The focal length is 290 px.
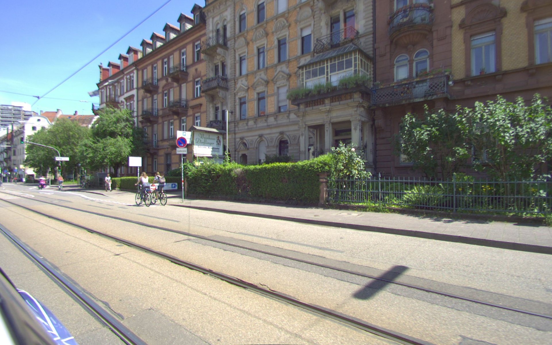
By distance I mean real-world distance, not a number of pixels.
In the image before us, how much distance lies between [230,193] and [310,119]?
6.51 m

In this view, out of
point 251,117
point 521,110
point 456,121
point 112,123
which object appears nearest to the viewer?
point 521,110

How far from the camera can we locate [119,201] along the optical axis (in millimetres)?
16565

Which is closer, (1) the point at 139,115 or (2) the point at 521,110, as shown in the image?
(2) the point at 521,110

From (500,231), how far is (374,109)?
11264mm

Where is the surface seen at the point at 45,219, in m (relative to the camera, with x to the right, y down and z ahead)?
(-7.54, 1.57, 9.56)

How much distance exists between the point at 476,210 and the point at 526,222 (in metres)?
1.35

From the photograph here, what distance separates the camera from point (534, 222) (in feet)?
25.1

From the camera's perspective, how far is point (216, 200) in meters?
15.7

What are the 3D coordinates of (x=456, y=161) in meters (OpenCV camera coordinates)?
(7.43, -0.41, 11.53)

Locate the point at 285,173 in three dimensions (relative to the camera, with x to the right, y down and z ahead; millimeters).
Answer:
(660, 94, 13584)

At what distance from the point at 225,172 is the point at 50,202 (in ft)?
33.7

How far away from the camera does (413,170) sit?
15.6 metres

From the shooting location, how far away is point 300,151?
17957mm

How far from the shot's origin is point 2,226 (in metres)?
8.38

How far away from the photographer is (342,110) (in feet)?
53.1

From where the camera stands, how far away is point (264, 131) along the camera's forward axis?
22781 mm

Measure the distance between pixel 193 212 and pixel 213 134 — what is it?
9.90 meters

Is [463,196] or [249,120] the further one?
[249,120]

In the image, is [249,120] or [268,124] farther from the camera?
[249,120]

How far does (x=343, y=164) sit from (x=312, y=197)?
221 cm

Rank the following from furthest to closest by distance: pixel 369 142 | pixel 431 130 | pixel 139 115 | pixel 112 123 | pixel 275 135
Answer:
pixel 139 115, pixel 112 123, pixel 275 135, pixel 369 142, pixel 431 130

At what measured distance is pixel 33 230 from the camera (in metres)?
7.77
